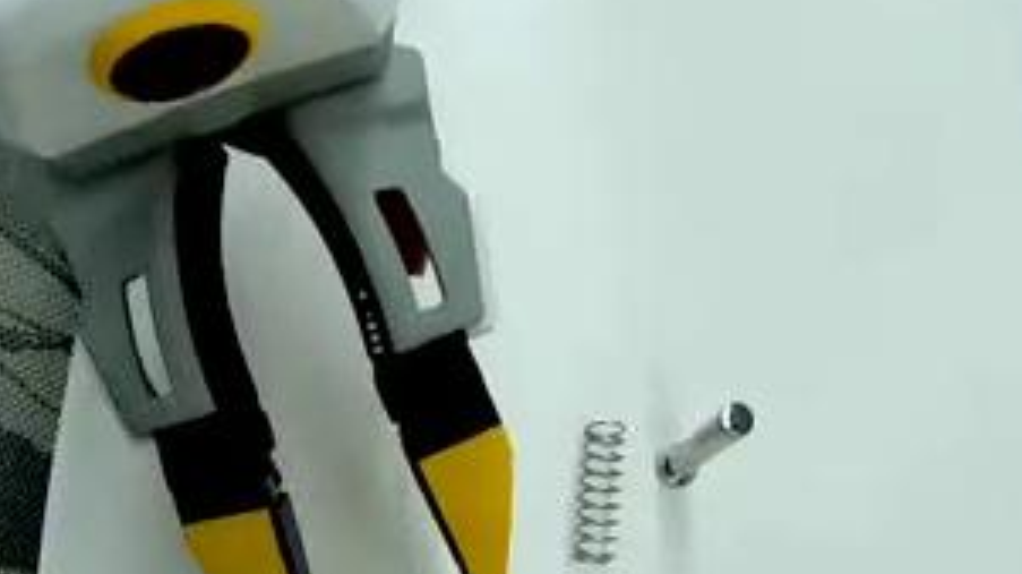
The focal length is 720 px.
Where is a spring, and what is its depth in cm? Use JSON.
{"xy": [599, 504], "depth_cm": 25.3}
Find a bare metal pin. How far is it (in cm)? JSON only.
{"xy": [680, 463], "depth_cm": 24.5}
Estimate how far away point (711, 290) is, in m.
0.29
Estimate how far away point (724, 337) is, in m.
0.28
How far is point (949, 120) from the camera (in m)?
0.36
